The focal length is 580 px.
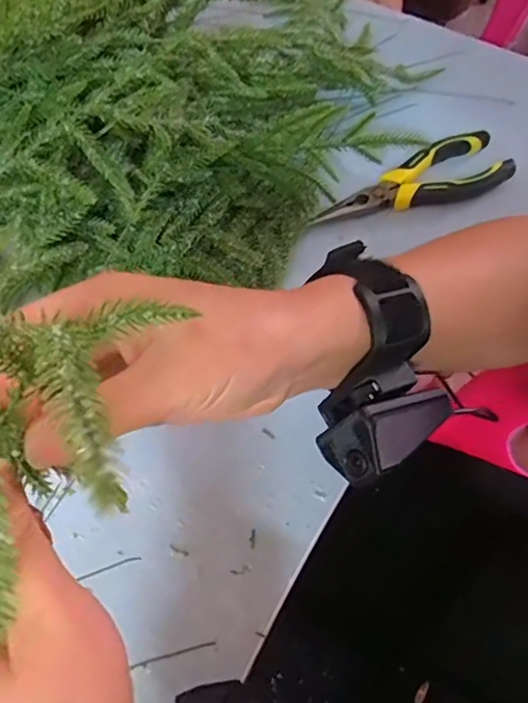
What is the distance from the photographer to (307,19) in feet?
1.62

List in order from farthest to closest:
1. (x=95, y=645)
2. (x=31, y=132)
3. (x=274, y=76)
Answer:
1. (x=274, y=76)
2. (x=31, y=132)
3. (x=95, y=645)

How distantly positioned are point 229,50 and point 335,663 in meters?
0.47

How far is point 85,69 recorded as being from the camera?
38.4 cm

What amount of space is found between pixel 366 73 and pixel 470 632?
17.68 inches

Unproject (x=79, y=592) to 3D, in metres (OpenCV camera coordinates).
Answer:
(-0.062, 0.081, 0.196)

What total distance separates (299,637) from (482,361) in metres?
0.29

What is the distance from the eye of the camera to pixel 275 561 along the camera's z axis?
1.072 feet

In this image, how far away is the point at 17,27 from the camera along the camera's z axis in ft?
1.12

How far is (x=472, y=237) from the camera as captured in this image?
1.026 feet

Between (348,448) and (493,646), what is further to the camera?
(493,646)

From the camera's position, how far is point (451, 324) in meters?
0.30

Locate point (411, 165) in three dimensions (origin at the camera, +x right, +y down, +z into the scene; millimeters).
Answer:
(112, -141, 442)

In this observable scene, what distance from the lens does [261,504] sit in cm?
34.3

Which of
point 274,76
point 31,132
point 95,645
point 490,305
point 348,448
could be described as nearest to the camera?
point 95,645

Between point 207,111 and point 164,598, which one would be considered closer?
point 164,598

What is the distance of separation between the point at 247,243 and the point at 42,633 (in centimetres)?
29.4

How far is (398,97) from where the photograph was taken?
1.572 feet

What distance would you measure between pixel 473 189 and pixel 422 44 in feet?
0.57

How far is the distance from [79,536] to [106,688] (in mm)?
161

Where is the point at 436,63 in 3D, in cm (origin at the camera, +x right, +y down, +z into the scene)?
(15.0, -25.1, 50.7)

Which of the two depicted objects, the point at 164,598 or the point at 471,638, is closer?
the point at 164,598

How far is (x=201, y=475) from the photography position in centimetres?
35.2
